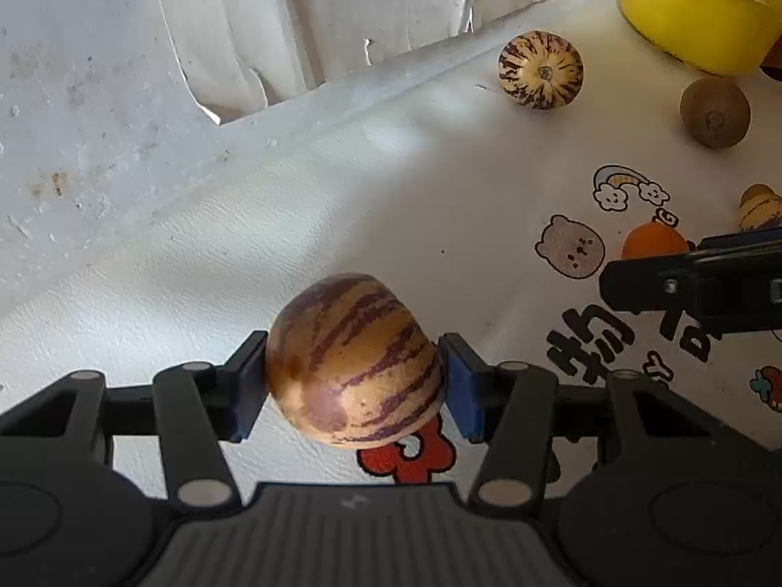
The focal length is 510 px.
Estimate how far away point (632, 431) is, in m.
0.071
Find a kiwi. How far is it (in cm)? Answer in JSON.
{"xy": [713, 107], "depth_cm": 28.2}
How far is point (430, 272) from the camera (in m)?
0.205
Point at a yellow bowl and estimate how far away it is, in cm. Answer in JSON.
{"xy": [720, 32], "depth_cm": 34.4}
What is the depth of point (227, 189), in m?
0.222
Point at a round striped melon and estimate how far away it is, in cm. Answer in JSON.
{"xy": [351, 369], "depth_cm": 11.9}
